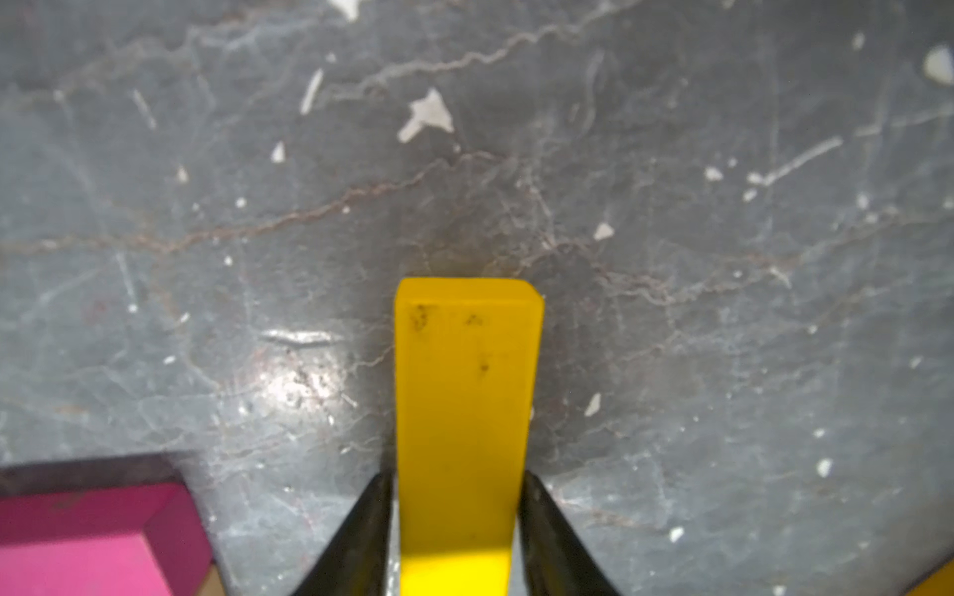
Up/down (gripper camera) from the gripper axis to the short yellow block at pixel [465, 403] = Up.
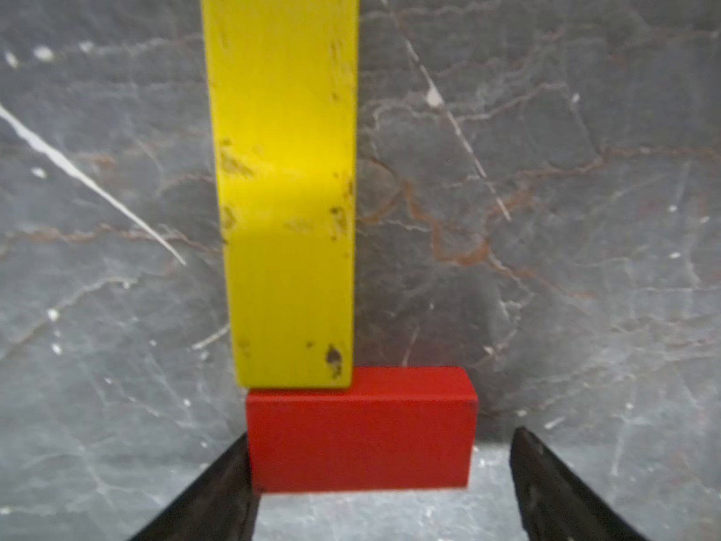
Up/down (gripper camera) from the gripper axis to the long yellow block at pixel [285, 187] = Up.
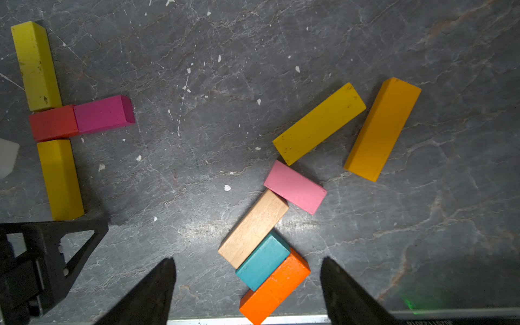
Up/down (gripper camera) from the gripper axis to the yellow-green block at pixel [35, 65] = Up.
